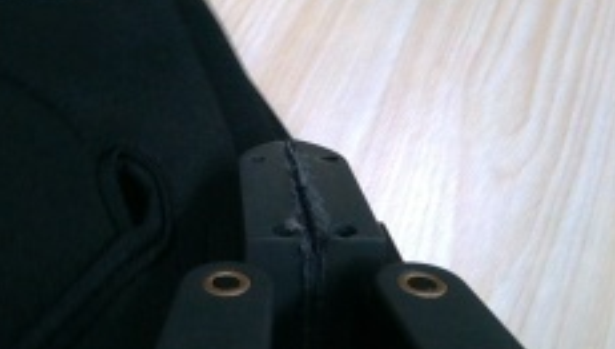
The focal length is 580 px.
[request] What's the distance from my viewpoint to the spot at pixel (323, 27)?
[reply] The distance between the lens and the spot at pixel (323, 27) is 154 mm.
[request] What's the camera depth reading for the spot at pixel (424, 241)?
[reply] The range from the camera to the spot at pixel (424, 241) is 143 mm.
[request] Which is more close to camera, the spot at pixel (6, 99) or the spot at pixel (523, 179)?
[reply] In this photo, of the spot at pixel (6, 99) and the spot at pixel (523, 179), the one closer to the camera is the spot at pixel (6, 99).
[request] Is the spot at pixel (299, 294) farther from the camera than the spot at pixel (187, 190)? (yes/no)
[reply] No.
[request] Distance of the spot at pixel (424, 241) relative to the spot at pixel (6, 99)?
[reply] Taking depth into account, the spot at pixel (6, 99) and the spot at pixel (424, 241) are 98 mm apart.
